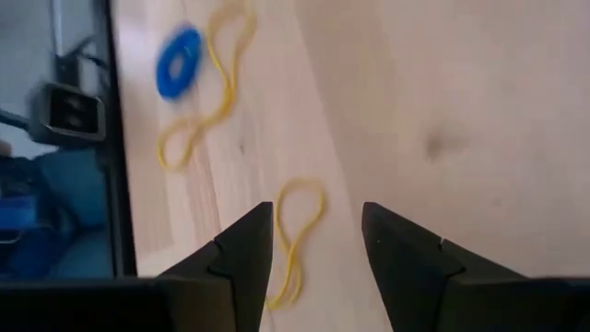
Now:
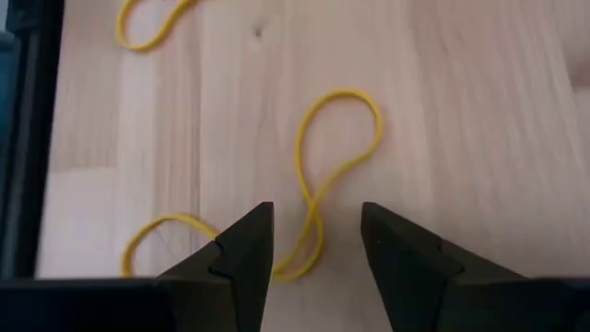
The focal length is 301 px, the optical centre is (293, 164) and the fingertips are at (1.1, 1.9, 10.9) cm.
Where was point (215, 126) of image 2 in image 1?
[227, 214]
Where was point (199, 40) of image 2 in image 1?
[208, 158]
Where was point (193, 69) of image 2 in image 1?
[207, 178]
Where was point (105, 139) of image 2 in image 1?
[165, 231]
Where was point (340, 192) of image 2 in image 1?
[306, 244]
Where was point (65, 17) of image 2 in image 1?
[127, 154]
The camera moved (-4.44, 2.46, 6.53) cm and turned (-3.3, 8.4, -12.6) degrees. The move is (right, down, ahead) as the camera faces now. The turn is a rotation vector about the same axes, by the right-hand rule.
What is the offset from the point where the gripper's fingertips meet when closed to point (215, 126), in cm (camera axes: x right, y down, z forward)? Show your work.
Same point in image 1: (227, 214)
Lens distortion: small
Without the rotation = (227, 214) rotated by (3.3, -8.4, 12.6) degrees = (172, 177)
Shift in y = 177 - 126 = 51 px
Pixels from centre = 177 - 164 = 13 px
Depth = (focal length * move down - pixels from centre * move ahead) / shift = (301 * 2.46 - 13 * 6.53) / 51 = (740.46 - 84.89) / 51 = 655.57 / 51 = 12.9 cm
Right of the camera = (x - centre x) * depth / focal length = (215 - 293) * 12.9 / 301 = -3.3 cm
Down from the camera = (y - centre y) * depth / focal length = (126 - 164) * 12.9 / 301 = -1.6 cm
From the fingertips = (right, down, depth) - fingertips = (-3.3, -1.6, 12.9) - (1.1, 1.9, 10.9) = (-4.4, -3.5, 2.0) cm
Would the fingertips close on that exact spot? no
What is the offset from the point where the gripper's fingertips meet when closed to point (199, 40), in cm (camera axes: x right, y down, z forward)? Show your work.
Same point in image 1: (208, 158)
Lens distortion: small
Without the rotation = (208, 158) rotated by (3.3, -8.4, 12.6) degrees = (163, 115)
Shift in y = 115 - 40 = 75 px
Pixels from centre = 115 - 164 = -49 px
Depth = (focal length * move down - pixels from centre * move ahead) / shift = (301 * 2.46 - (-49) * 6.53) / 75 = (740.46 - (-319.97)) / 75 = 1060.43 / 75 = 14.1 cm
Right of the camera = (x - centre x) * depth / focal length = (199 - 293) * 14.1 / 301 = -4.4 cm
Down from the camera = (y - centre y) * depth / focal length = (40 - 164) * 14.1 / 301 = -5.8 cm
From the fingertips = (right, down, depth) - fingertips = (-4.4, -5.8, 14.1) - (1.1, 1.9, 10.9) = (-5.5, -7.7, 3.2) cm
Would the fingertips close on that exact spot? no
